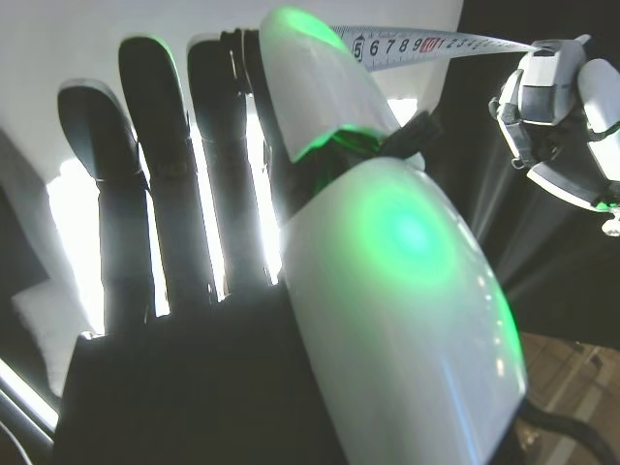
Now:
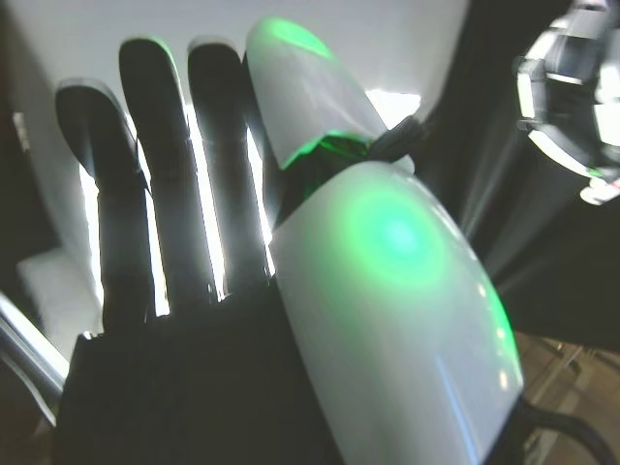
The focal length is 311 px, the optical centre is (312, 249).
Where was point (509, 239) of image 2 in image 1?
[523, 240]
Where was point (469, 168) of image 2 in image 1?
[477, 169]
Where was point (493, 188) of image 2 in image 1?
[504, 188]
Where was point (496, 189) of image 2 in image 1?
[507, 189]
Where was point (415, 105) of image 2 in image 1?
[414, 109]
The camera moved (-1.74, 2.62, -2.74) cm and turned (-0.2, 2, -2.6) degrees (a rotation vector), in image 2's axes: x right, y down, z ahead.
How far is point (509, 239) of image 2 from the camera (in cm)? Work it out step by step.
Match in image 1: (523, 240)
Lens distortion: too large to triangulate
Estimated depth ≈ 91.7 cm
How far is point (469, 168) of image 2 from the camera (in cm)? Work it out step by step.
Match in image 1: (477, 169)
Lens distortion: small
Corrected for the turn = (477, 169) rotated by (0.2, -2, 2.6) degrees = (467, 176)
Shift in y = 176 − 168 = 8 px, too small to triangulate
Estimated depth ≈ 69.0 cm
